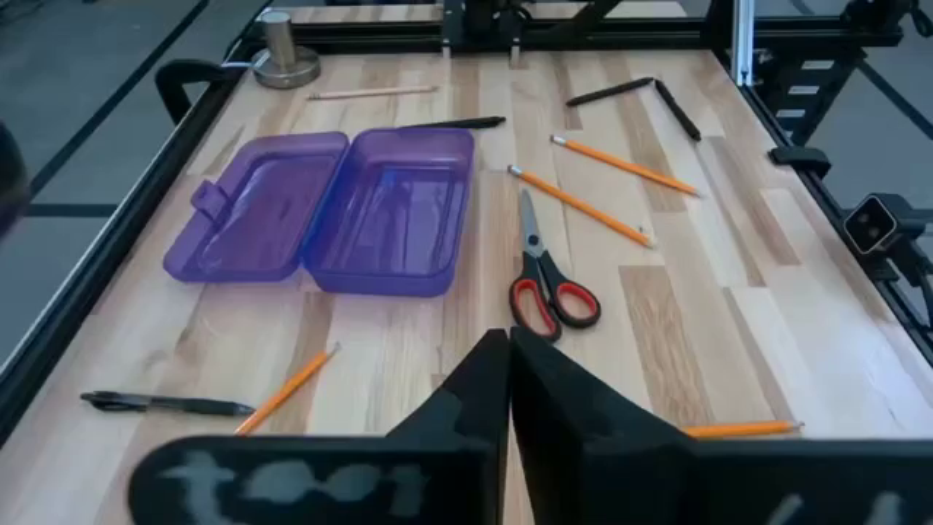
gripper to the box located at (x=328, y=212): go left or go right? Return JSON. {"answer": "left"}
What advance is still needed to bring the fingertips level with the box located at (x=328, y=212), in mm? Roughly is fine. Return JSON. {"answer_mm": 369}
